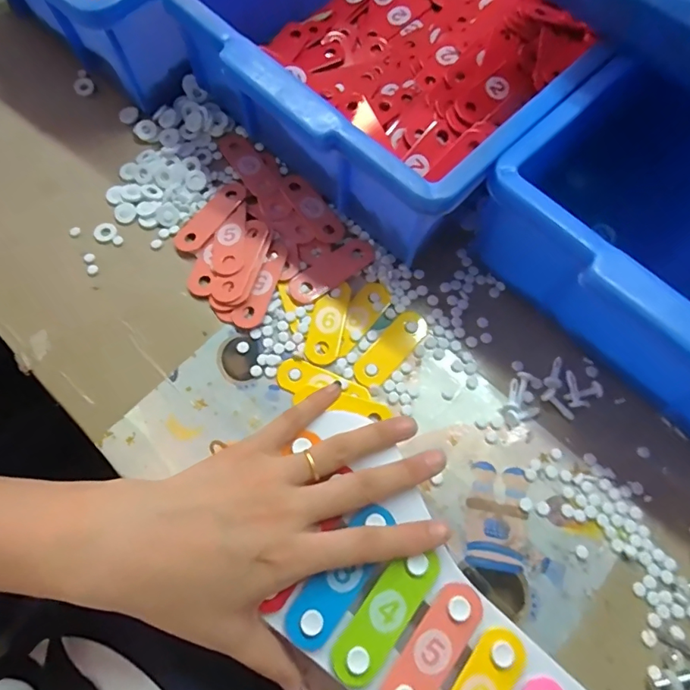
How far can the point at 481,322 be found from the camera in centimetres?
33.7

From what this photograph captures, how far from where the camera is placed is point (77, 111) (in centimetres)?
39.7

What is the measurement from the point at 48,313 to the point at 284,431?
7.70 inches

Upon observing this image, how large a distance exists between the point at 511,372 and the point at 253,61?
25.6 centimetres

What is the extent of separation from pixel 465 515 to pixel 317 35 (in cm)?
38.3

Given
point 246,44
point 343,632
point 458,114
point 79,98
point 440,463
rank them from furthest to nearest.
point 79,98 > point 458,114 > point 246,44 > point 440,463 > point 343,632

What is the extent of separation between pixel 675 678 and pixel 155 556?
27.7cm

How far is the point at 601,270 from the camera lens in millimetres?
246

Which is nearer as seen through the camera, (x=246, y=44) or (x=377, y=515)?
(x=377, y=515)

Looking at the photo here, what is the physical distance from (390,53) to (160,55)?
0.588 ft

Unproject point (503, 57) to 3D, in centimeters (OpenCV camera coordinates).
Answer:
(11.5, -20.9, 35.0)

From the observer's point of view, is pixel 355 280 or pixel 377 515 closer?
pixel 377 515

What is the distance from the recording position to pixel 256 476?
0.787 ft

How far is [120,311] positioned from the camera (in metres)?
0.33

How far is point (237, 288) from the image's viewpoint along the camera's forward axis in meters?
0.33

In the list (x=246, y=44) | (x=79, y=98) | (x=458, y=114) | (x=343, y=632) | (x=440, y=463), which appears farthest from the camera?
(x=79, y=98)

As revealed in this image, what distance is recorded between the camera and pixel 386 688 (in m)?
0.23

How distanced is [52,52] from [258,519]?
17.10 inches

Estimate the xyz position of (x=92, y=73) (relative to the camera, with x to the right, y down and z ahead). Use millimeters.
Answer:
(-210, -225, 400)

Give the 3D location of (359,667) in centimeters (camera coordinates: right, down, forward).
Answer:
(0.7, 15.1, 22.6)

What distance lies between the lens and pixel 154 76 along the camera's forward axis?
1.198ft

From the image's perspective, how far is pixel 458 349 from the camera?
1.084ft

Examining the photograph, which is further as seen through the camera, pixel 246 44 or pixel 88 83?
pixel 88 83
